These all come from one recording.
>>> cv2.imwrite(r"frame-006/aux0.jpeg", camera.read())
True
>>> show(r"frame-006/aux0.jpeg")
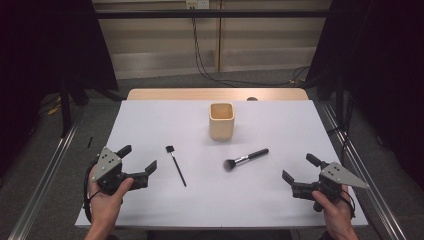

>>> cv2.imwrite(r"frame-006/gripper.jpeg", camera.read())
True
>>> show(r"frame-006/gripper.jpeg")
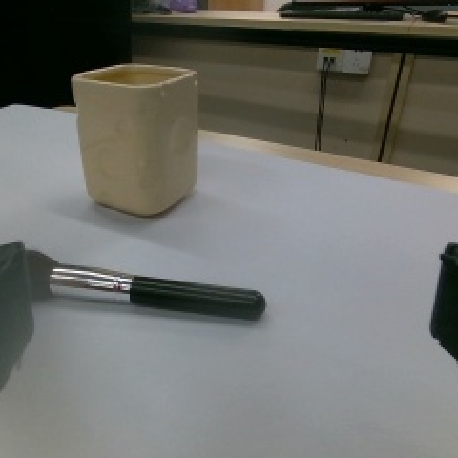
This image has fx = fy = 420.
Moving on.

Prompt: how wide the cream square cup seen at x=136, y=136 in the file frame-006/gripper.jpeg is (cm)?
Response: about 9.8 centimeters

